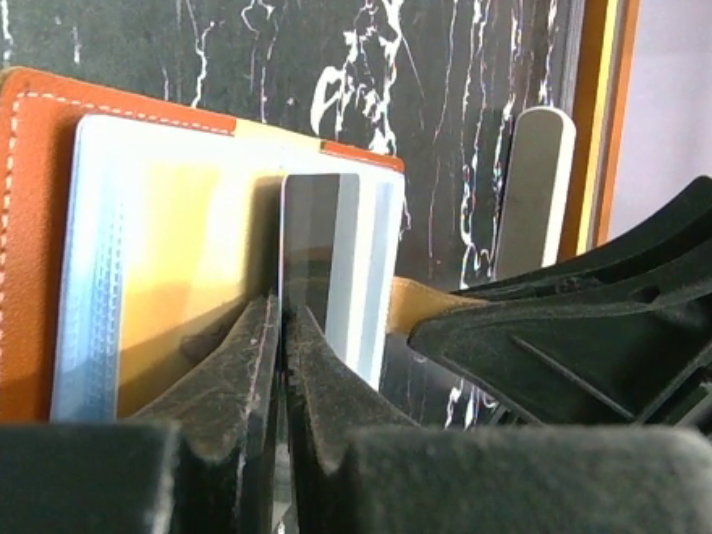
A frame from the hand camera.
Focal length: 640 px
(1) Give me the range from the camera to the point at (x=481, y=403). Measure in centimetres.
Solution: approx. 40.7 centimeters
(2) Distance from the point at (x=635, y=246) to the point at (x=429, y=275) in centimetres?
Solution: approx. 8.2 centimeters
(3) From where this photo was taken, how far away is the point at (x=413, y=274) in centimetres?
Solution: approx. 26.4 centimeters
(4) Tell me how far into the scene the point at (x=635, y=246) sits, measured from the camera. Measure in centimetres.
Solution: approx. 24.1 centimeters
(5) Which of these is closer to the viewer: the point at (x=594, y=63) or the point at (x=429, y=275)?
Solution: the point at (x=429, y=275)
